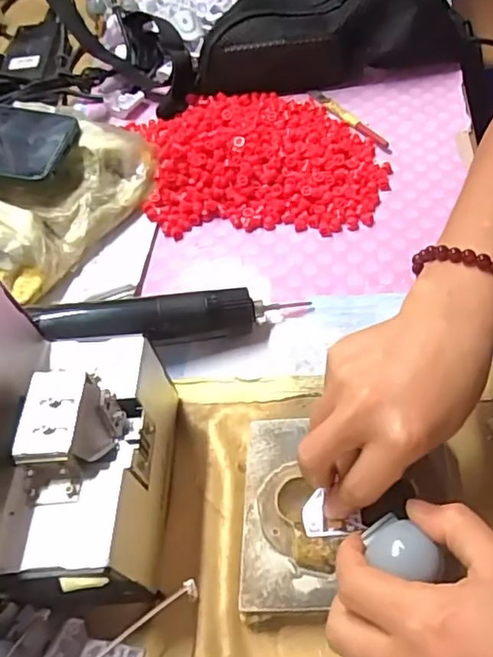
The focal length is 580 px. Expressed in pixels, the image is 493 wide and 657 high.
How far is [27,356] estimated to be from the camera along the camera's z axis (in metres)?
0.346

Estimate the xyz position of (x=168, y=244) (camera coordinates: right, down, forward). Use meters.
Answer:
(-0.063, -0.071, 0.491)

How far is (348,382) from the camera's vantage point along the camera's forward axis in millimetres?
270

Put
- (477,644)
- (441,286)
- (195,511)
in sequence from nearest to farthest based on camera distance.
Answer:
(477,644) < (441,286) < (195,511)

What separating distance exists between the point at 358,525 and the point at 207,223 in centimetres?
28.8

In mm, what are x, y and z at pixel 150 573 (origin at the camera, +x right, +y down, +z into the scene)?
(-51, 134, 338)

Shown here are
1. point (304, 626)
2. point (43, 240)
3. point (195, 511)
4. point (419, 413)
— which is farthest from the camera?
point (43, 240)

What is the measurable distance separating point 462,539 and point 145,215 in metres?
0.369

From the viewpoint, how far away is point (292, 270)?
0.452 metres

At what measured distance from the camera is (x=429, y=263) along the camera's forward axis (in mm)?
310

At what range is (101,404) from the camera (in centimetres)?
31.1

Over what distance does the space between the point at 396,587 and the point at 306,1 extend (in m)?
0.561

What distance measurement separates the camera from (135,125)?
594 millimetres

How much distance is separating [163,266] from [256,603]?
0.882 ft

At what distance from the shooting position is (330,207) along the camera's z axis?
0.471 m

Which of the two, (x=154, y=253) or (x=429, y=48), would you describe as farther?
(x=429, y=48)

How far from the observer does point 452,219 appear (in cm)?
31.9

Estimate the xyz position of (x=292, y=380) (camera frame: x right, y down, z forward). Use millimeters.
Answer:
(33, 34, 394)

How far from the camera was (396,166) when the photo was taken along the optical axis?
49.8 centimetres

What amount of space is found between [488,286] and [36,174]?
1.209 feet

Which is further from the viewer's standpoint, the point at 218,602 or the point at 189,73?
the point at 189,73

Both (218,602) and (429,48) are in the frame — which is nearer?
(218,602)

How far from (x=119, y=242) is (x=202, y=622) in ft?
0.980
